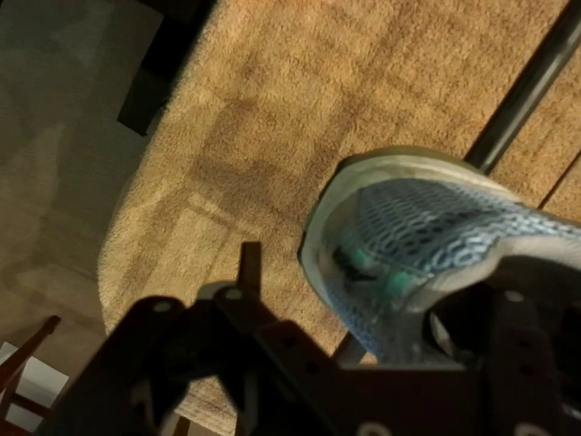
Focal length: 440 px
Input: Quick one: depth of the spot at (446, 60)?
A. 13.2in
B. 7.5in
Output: A
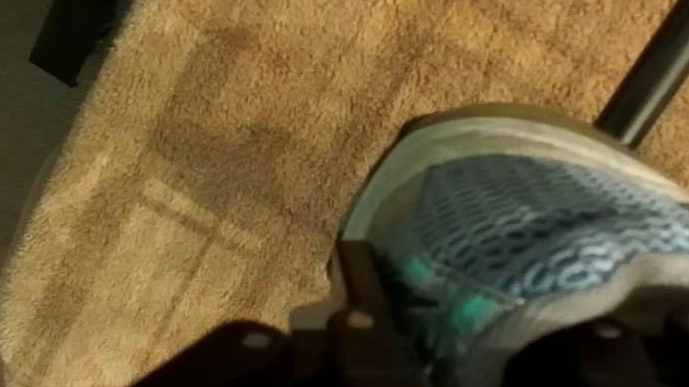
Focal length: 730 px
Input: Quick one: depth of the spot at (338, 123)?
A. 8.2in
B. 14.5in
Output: B
